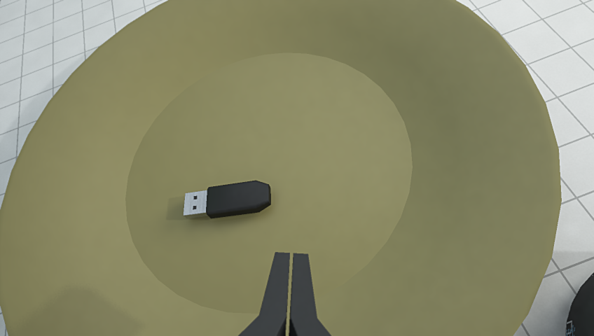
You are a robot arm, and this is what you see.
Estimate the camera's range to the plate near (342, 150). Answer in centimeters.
20.2 centimeters

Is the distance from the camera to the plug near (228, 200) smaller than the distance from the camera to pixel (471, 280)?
no

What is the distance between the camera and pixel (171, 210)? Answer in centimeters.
20.4 centimeters

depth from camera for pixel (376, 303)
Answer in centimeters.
15.9 centimeters

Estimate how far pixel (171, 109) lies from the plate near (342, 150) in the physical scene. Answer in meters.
0.105 meters

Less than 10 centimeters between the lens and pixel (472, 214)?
no

